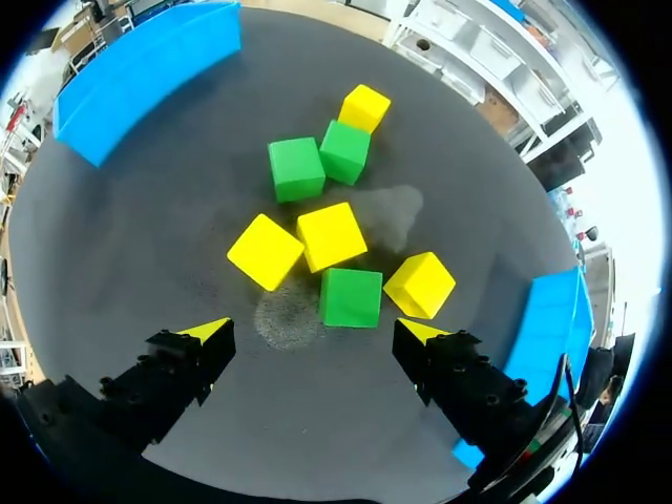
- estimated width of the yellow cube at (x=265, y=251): 30 millimeters
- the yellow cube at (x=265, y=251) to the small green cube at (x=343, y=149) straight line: 78 millimeters
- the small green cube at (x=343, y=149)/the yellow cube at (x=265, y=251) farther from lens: the small green cube
